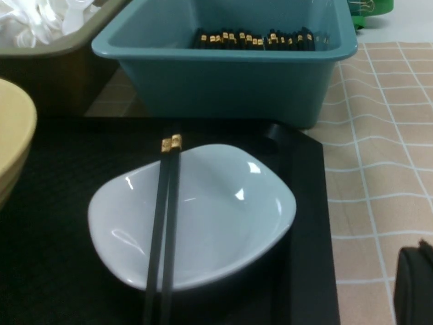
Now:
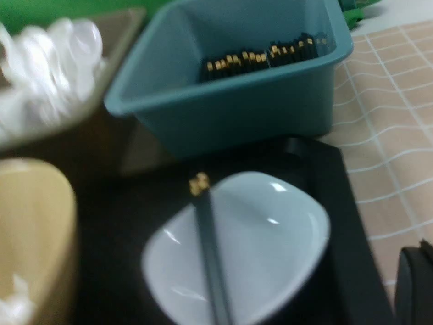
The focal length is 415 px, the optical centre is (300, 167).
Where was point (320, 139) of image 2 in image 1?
[303, 132]
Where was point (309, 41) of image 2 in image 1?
[309, 37]
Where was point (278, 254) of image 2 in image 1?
[236, 233]
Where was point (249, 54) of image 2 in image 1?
[246, 36]
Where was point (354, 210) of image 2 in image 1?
[321, 206]
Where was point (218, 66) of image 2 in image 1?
[212, 39]
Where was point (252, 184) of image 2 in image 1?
[227, 157]
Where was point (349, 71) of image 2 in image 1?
[343, 75]
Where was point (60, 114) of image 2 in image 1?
[39, 42]
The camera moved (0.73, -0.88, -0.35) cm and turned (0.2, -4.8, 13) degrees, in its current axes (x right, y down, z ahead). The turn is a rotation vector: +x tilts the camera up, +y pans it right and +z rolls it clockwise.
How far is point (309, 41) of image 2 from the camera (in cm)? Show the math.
In image 1: (309, 37)
Lens distortion: small
Corrected for the turn = (309, 37) rotated by (-0.2, 4.8, -13) degrees = (314, 36)
Parallax in x = 314 - 309 = 5 px, too small to triangulate
Depth: about 57.9 cm
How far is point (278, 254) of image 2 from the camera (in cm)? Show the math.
In image 1: (236, 233)
Lens distortion: small
Corrected for the turn = (236, 233) rotated by (-0.2, 4.8, -13) degrees = (287, 243)
Parallax in y = 243 - 254 = -11 px
Pixels from centre = 243 - 167 = 76 px
Depth = (focal length * move down - pixels from centre * move ahead) / parallax = (415 * (-0.88) - 76 * (-0.35)) / (-11) = (-365.2 - (-26.6)) / (-11) = -338.6 / (-11) = 30.8 cm
